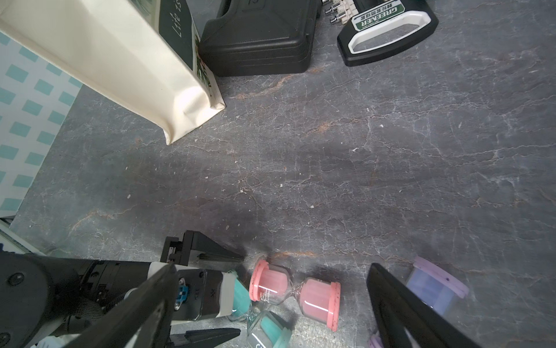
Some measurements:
The distance separating the black case at (257, 40) from the fingertips is 30.8 cm.
The three-part move needed to put the fingertips on the bag at (124, 45) is 18.9 cm to the left, 10.8 cm up and 21.8 cm forward.
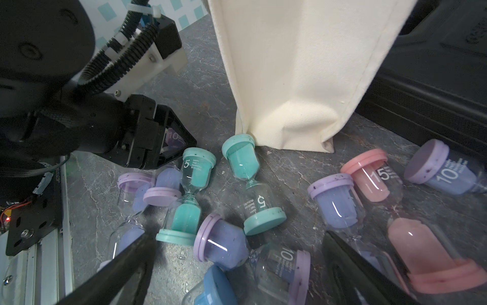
The distance separating the mint-green cap at (269, 217) from the fingertips is 6.8 cm.
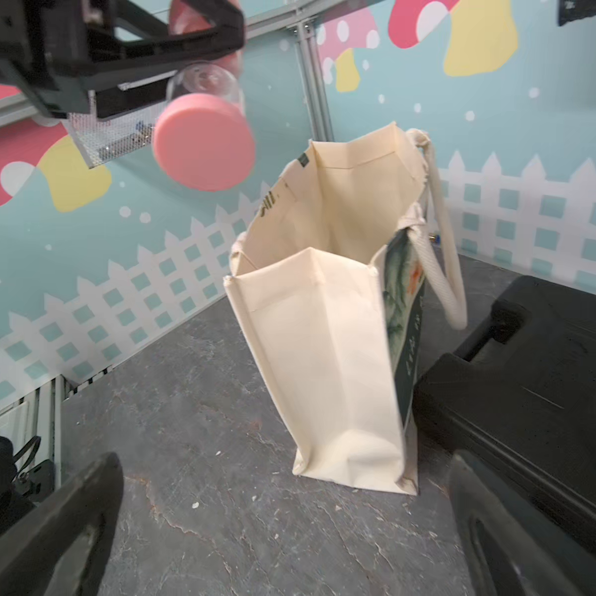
The distance separating the white handle from the fingertips is 22.1 cm.
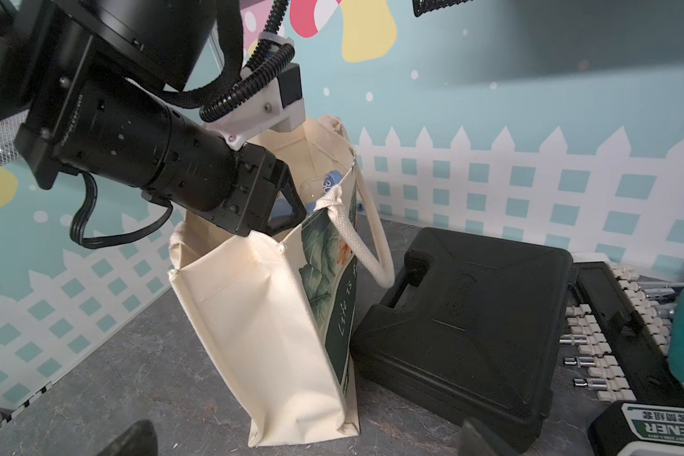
The distance separating the black case at (461, 348) from the fingertips is 27.6 cm.
